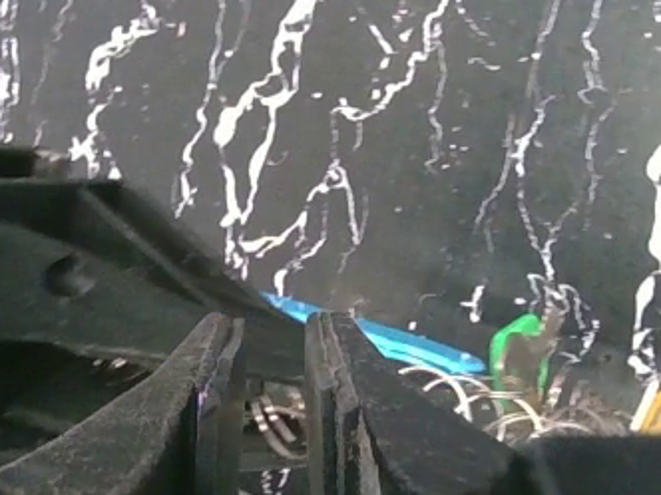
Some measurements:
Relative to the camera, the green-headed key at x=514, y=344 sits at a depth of 0.331 m.
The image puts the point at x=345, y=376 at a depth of 0.110 m.
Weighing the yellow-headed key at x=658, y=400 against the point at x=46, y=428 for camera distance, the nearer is the point at x=46, y=428.
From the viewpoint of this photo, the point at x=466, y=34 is 0.338 m away.
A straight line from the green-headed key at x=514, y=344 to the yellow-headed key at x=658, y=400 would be 0.058 m long.
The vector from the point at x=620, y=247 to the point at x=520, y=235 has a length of 0.039 m.
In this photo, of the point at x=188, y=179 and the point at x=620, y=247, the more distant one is the point at x=188, y=179.
